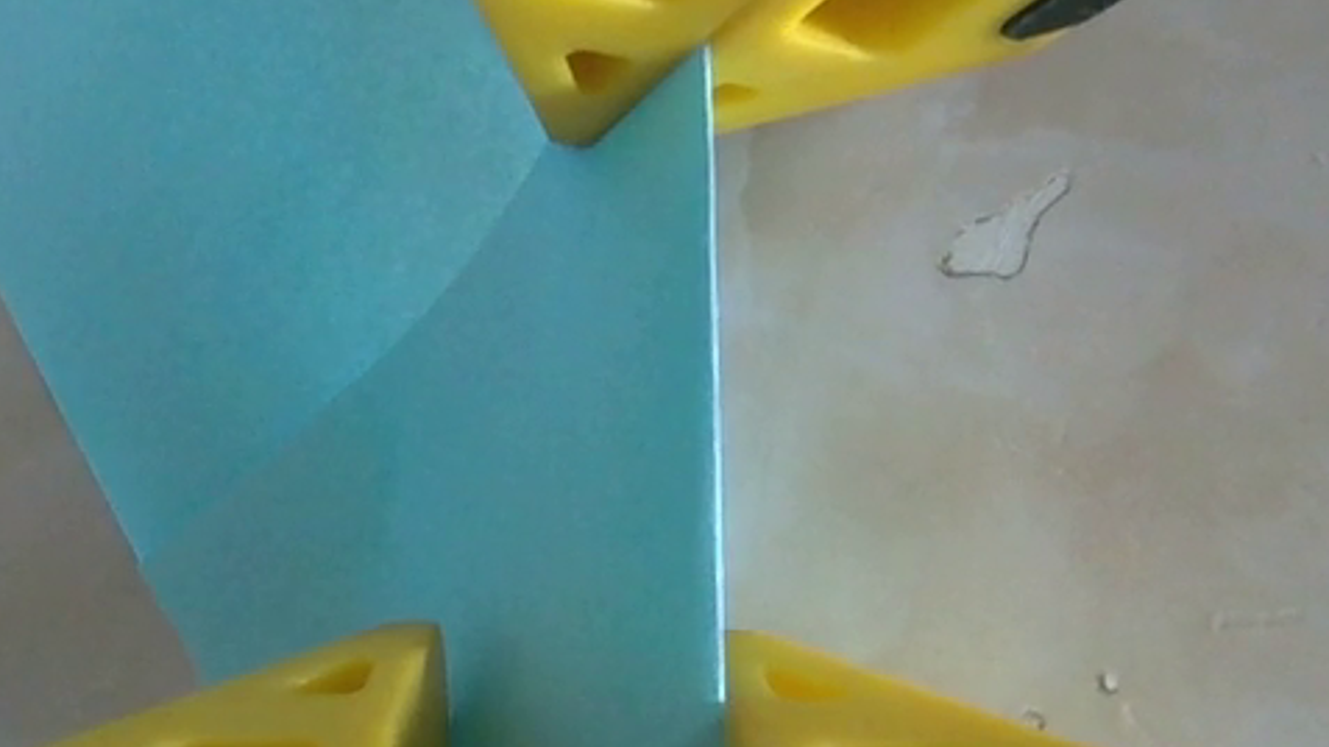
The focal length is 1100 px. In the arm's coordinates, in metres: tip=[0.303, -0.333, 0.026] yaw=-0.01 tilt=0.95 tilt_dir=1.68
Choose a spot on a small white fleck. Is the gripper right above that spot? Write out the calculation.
Small white fleck: pixel (998, 235)
Where the gripper would land: (570, 682)
Gap right in the picture ~ 0.044 m
Gap up in the picture ~ 0.045 m
Picture right, in the arm's axes = (cos(yaw), sin(yaw)) = (cos(-0.01), sin(-0.01)) = (1.000, -0.010)
Picture up, in the arm's axes = (-sin(yaw), cos(yaw)) = (0.010, 1.000)
Move = gap right * picture right + gap up * picture up = 0.044 * (1.000, -0.010) + 0.045 * (0.010, 1.000) = (0.044, 0.045) m
New position = tip + move = (0.303, -0.333) + (0.044, 0.045) = (0.347, -0.288) m
Length of the move = sqrt(0.044**2 + 0.045**2) = 0.063 m
Lined up (within 0.02 m)? 0.063 >= 0.02, so no
